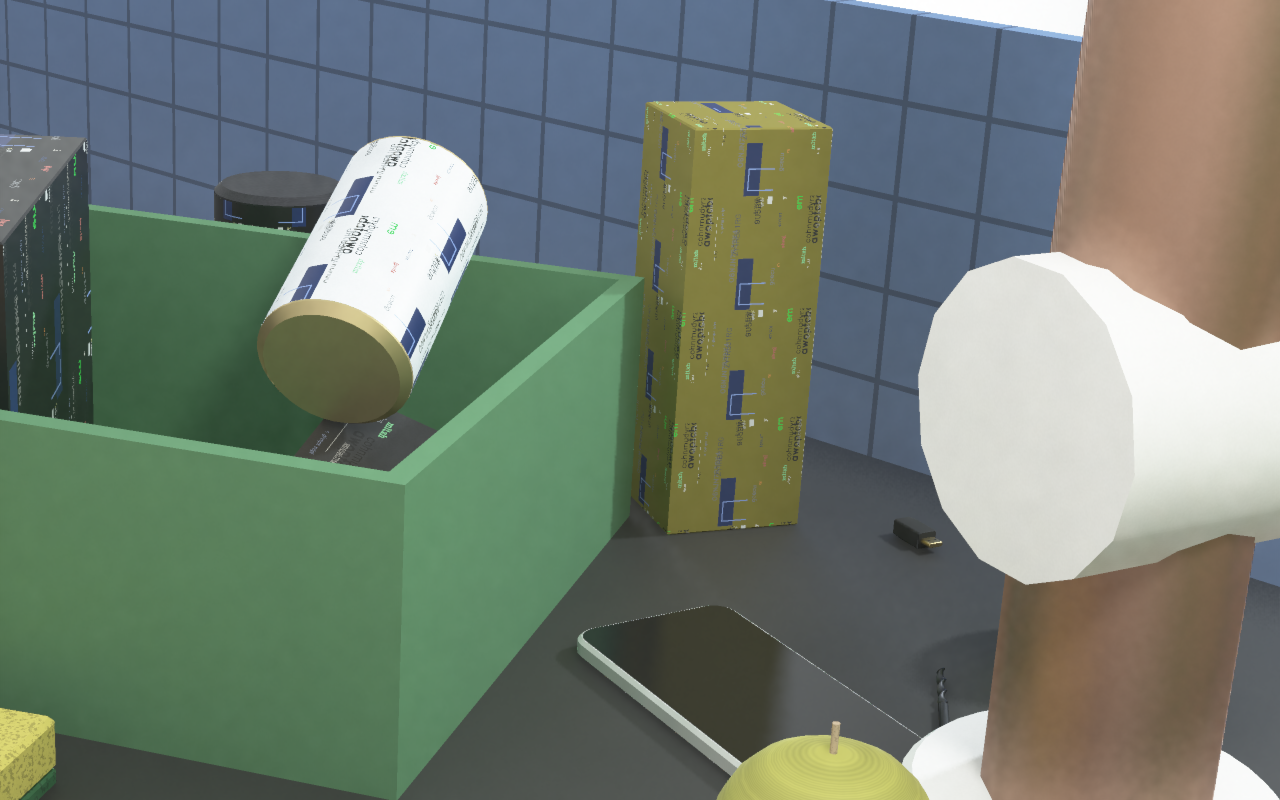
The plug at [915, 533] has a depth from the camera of 997 millimetres.
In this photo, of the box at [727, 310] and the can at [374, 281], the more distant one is the box.
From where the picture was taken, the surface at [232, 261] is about 1025 millimetres away.
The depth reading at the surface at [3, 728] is 720 millimetres.
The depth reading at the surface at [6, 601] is 762 millimetres.
